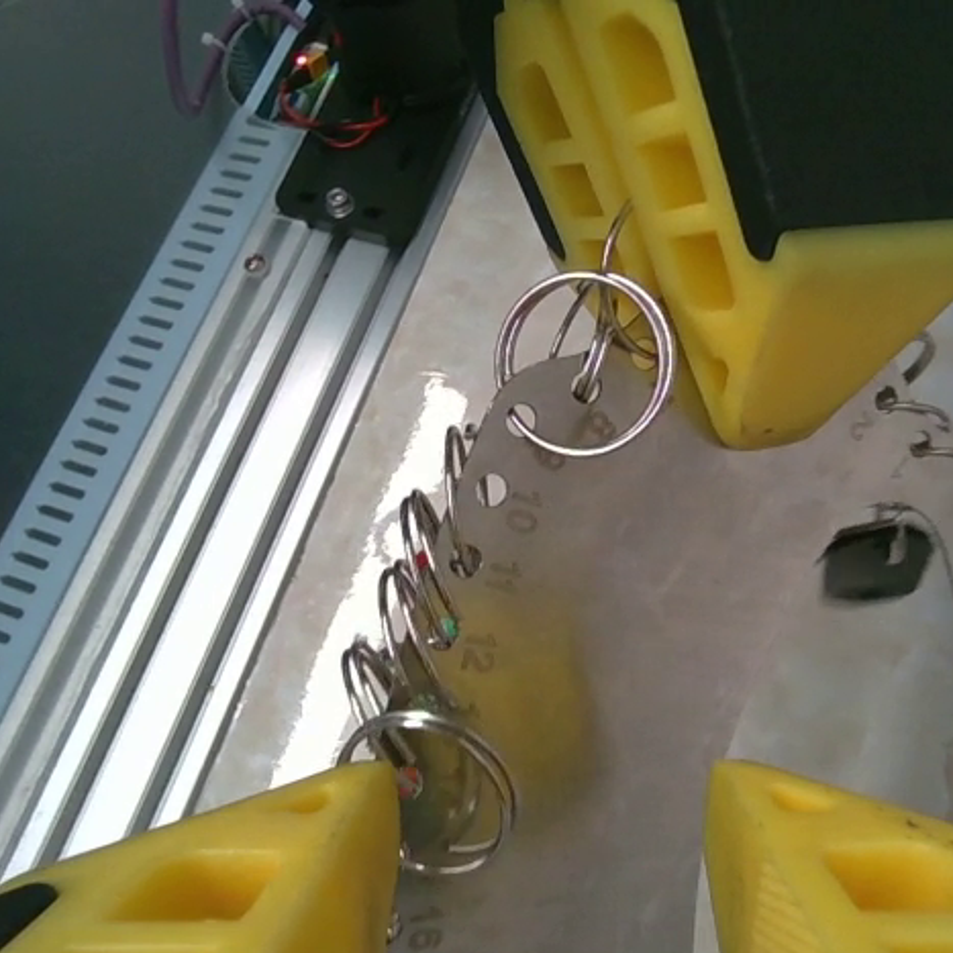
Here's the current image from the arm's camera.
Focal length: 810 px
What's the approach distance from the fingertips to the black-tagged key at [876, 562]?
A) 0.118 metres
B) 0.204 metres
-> B) 0.204 metres
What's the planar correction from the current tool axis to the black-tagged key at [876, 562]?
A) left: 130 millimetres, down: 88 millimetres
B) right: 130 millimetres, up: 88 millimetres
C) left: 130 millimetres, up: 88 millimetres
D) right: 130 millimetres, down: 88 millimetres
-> D) right: 130 millimetres, down: 88 millimetres
